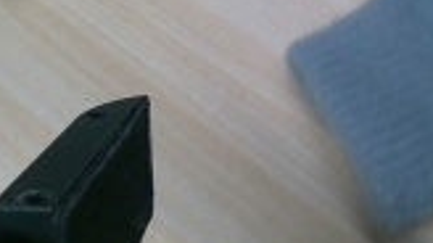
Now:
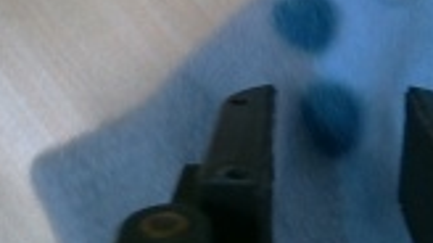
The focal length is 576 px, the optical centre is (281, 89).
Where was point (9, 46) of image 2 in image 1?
out of view
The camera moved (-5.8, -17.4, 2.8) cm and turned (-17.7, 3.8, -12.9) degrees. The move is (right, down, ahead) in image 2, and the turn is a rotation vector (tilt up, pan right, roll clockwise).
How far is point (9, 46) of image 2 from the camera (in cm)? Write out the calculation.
Same point in image 1: out of view, so can't triangulate
Estimated depth ≈ 14.3 cm
